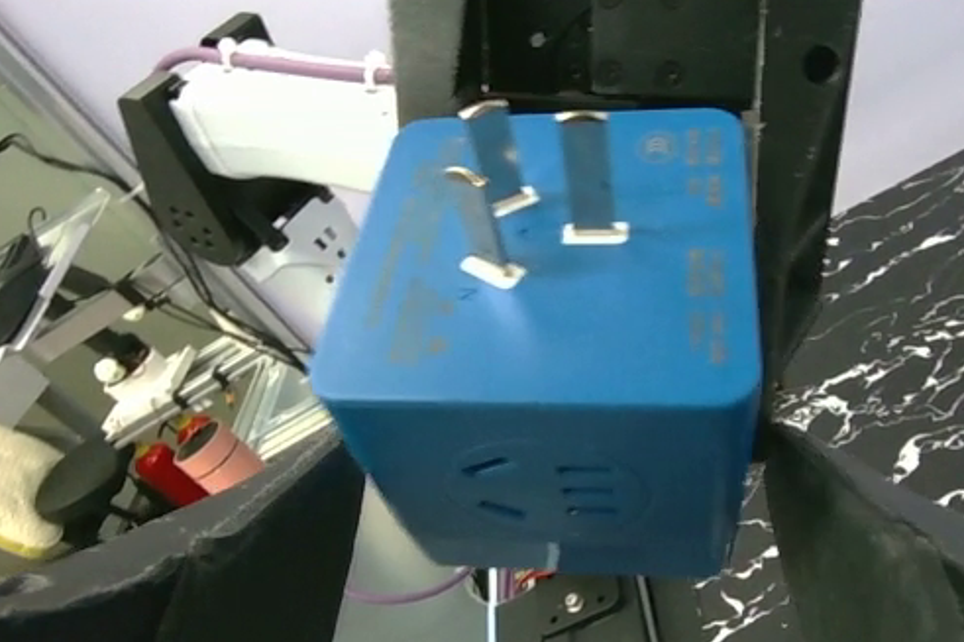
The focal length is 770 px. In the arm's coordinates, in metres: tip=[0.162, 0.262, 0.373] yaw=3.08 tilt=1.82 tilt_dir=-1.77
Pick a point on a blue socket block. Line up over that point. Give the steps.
Blue socket block: at (556, 421)
Spot straight below the gripper: (562, 440)
Offset right in the picture ≈ 0.017 m
Offset up in the picture ≈ -0.039 m, ignoring height (the point only appears above the landing spot because of the viewpoint)
Picture right, in the arm's axes = (cos(yaw), sin(yaw)) = (cos(3.08), sin(3.08)) = (-0.998, 0.062)
Picture up, in the arm's axes = (-sin(yaw), cos(yaw)) = (-0.062, -0.998)
Move = offset right * picture right + offset up * picture up = 0.017 * (-0.998, 0.062) + (-0.039) * (-0.062, -0.998) = (-0.015, 0.040) m
New position = tip + move = (0.162, 0.262) + (-0.015, 0.040) = (0.147, 0.302) m
Length of the move = sqrt((-0.015)^2 + 0.040^2) = 0.043 m
Lined up before the move (within 0.02 m)? 0.043 >= 0.02, so no
